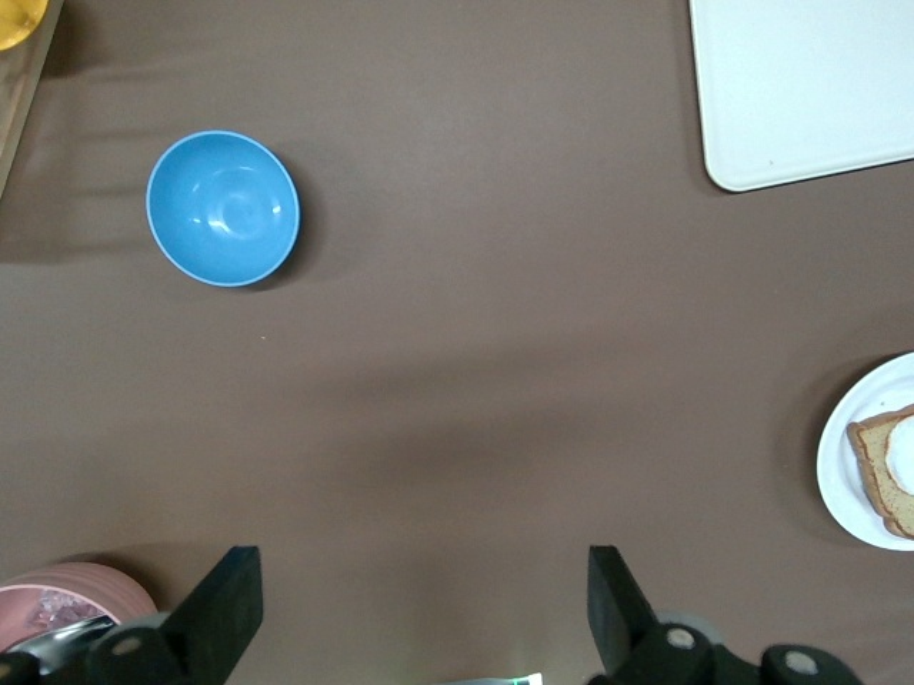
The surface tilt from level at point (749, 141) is 1 degree.
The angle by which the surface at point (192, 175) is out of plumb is 41 degrees.
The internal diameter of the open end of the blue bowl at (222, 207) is 117 mm.
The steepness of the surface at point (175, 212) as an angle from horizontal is 52 degrees.
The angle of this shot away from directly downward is 11 degrees.
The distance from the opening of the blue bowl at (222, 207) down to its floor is 41 mm.
